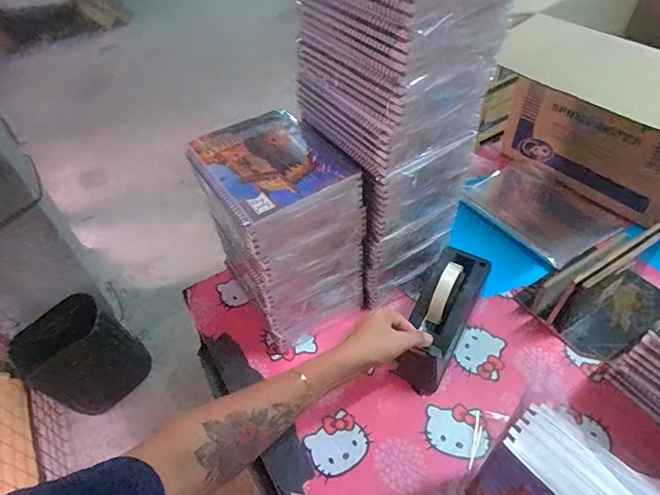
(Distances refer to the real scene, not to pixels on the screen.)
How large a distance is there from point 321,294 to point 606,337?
1.445 feet

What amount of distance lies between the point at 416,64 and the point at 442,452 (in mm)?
476

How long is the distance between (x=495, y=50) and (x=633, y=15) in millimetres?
869

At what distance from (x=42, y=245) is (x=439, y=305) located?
1.314 meters

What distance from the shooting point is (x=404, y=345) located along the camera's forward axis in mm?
543

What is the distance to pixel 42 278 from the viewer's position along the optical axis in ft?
4.751

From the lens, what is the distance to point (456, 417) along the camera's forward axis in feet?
2.025

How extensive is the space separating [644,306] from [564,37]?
0.523 meters

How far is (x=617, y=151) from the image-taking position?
0.821m

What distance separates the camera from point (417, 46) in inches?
16.97

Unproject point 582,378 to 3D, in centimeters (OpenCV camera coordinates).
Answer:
(36.3, 19.0, 65.0)

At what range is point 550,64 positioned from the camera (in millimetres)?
903

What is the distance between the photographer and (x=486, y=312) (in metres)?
0.740

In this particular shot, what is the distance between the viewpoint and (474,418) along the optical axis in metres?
0.613

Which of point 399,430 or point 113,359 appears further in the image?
point 113,359

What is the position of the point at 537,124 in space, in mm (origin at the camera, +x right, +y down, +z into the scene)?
(422, -249, 913)

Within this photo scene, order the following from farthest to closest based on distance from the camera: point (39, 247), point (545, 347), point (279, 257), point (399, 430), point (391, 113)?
point (39, 247) → point (545, 347) → point (399, 430) → point (279, 257) → point (391, 113)

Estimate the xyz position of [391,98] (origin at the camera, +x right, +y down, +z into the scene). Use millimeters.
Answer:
(66, -159, 477)

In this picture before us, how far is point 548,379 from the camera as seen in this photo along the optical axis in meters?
0.648

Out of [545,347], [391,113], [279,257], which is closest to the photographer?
[391,113]

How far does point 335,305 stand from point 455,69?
0.370m

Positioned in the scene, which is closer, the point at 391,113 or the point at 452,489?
the point at 391,113

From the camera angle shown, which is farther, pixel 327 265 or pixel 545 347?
pixel 545 347
